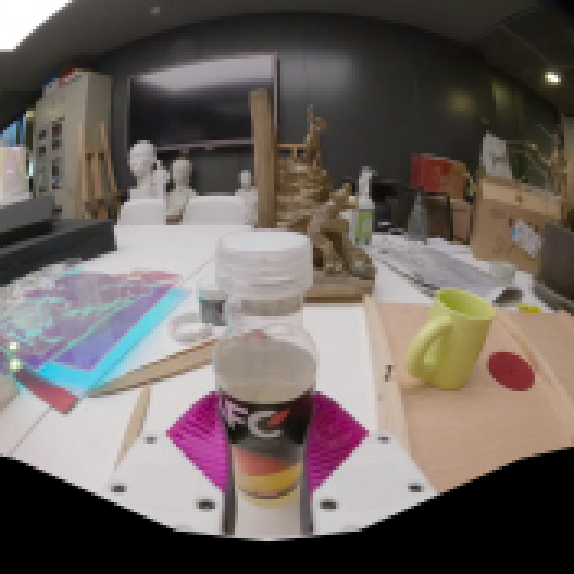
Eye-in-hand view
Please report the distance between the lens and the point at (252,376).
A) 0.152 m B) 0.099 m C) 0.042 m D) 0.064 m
B) 0.099 m
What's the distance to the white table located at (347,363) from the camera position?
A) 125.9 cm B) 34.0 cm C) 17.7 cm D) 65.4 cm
B) 34.0 cm
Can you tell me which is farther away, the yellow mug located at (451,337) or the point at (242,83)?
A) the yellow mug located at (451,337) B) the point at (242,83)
B) the point at (242,83)
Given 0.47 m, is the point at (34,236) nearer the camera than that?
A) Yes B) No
B) No
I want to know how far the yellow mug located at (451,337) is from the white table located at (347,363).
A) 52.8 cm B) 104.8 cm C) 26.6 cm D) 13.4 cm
D) 13.4 cm
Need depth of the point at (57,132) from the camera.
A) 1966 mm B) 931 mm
A) 1966 mm
